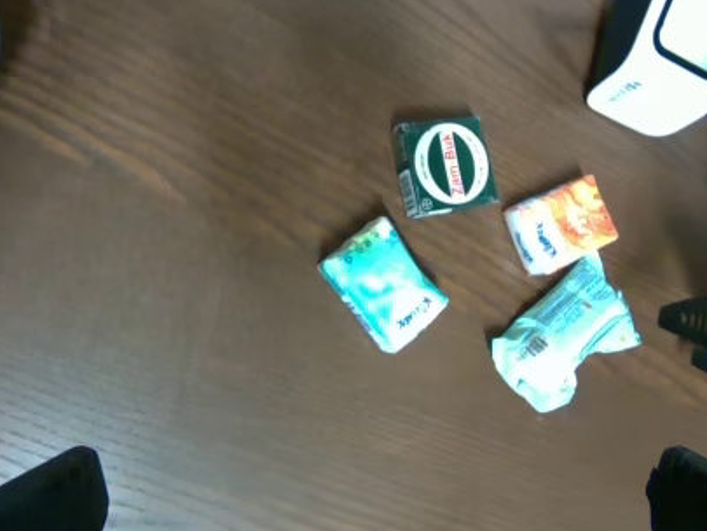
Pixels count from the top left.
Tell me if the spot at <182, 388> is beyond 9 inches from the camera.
Yes.
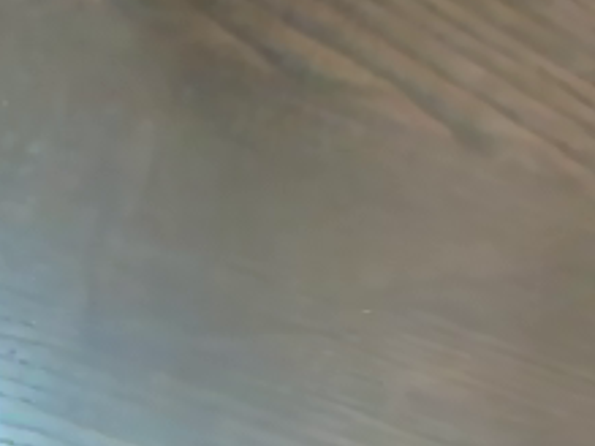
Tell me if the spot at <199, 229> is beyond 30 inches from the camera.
No.
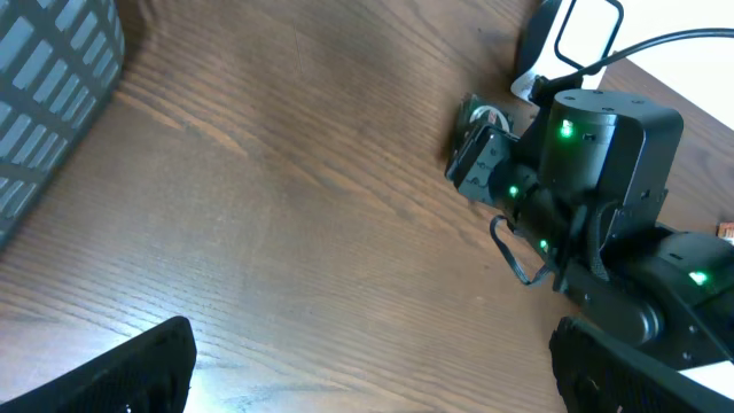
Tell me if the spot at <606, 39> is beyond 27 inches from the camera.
No.
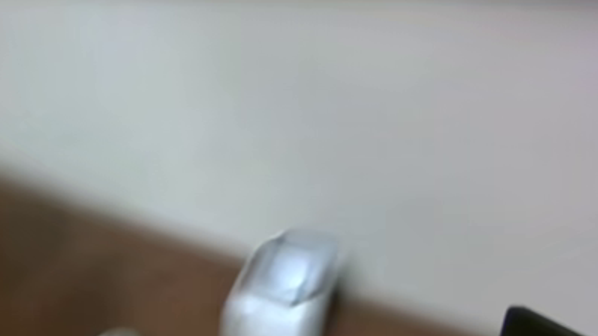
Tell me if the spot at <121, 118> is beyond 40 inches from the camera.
No.
